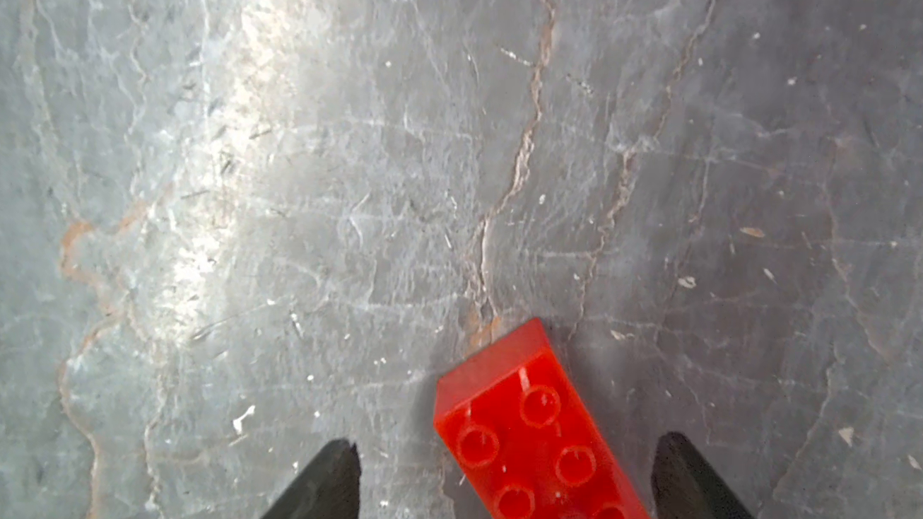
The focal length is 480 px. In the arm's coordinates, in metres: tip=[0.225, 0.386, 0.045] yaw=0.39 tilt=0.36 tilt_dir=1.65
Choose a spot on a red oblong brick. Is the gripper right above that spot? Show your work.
Red oblong brick: at (550, 472)
Going straight down, the gripper lands at: (502, 464)
Gap right in the image ≈ 0.010 m
Gap up in the image ≈ -0.002 m
Image right, in the arm's axes = (cos(yaw), sin(yaw)) = (cos(0.39), sin(0.39)) = (0.925, 0.380)
Image up, in the arm's axes = (-sin(yaw), cos(yaw)) = (-0.380, 0.925)
Move = gap right · image right + gap up · image up = 0.010 · (0.925, 0.380) + (-0.002) · (-0.380, 0.925) = (0.010, 0.002) m
Goal = tip + move = (0.225, 0.386) + (0.010, 0.002) = (0.235, 0.388) m
Length of the move = √(0.010² + 0.002²) = 0.010 m
Lined up (within 0.02 m)? 0.010 < 0.02, so yes
